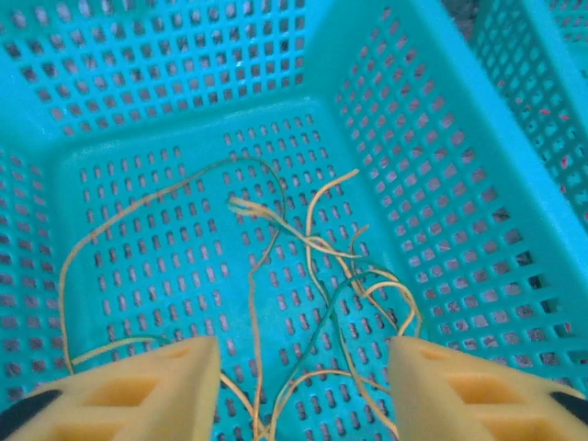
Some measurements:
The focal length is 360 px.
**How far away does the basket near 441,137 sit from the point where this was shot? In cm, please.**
17.9 cm

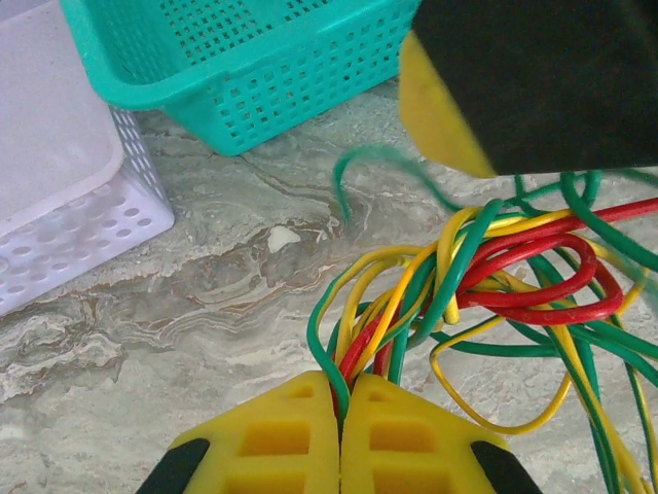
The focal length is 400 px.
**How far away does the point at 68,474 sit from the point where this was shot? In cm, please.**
22.7 cm

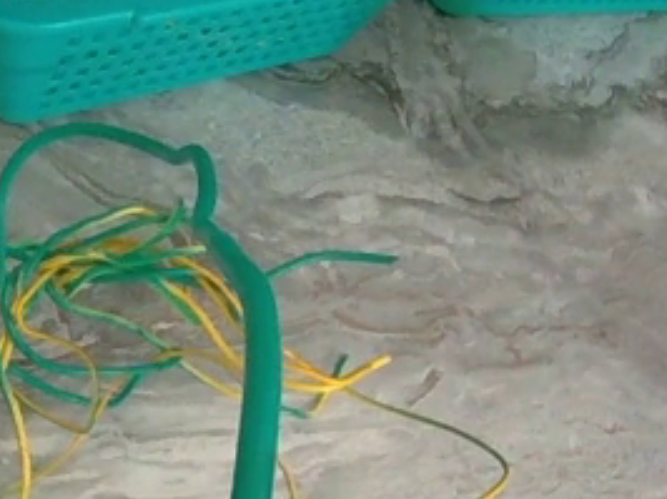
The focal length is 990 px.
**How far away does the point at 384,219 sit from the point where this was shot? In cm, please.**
47.0 cm

